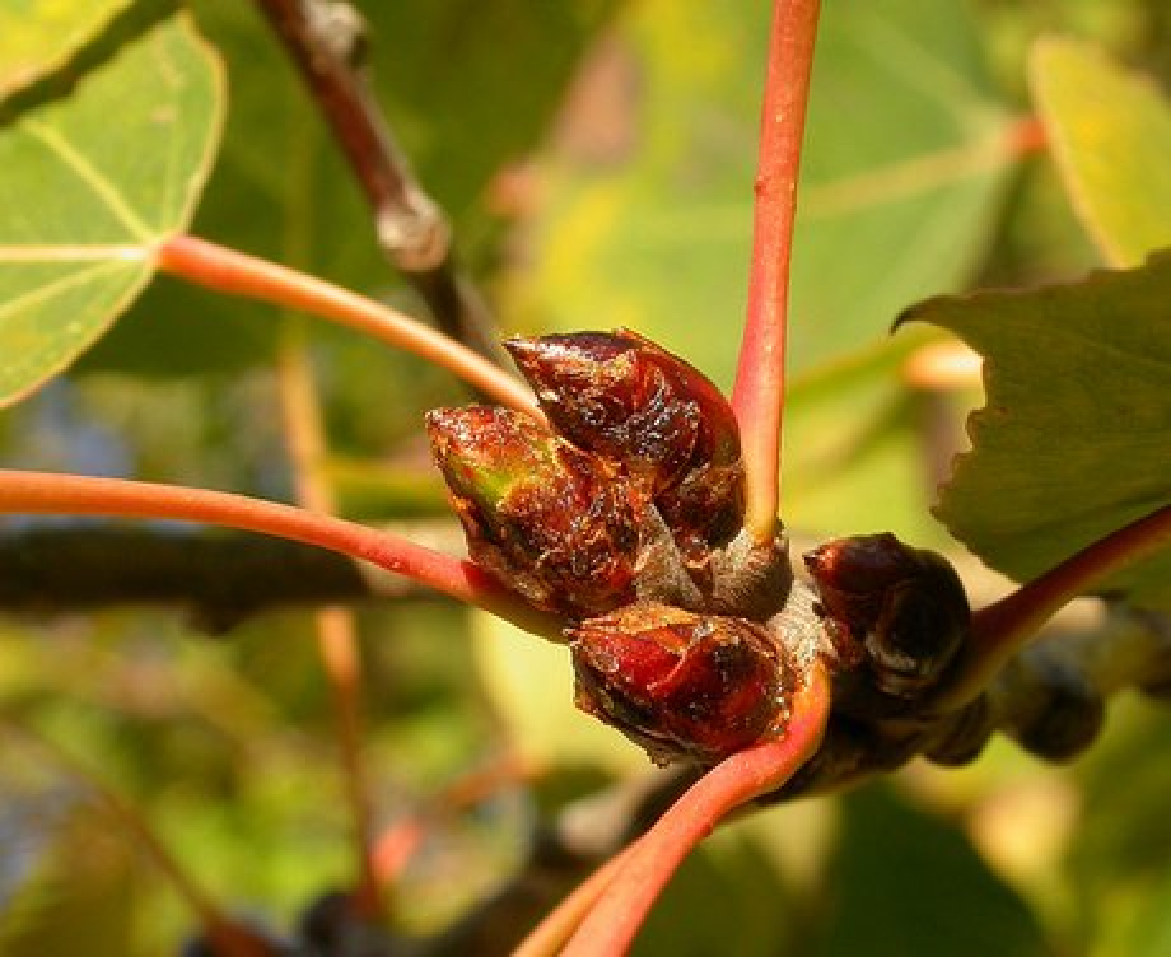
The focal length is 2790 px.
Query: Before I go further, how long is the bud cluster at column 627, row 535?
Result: 1.4 cm
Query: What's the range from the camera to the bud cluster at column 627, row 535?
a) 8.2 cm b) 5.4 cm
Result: a
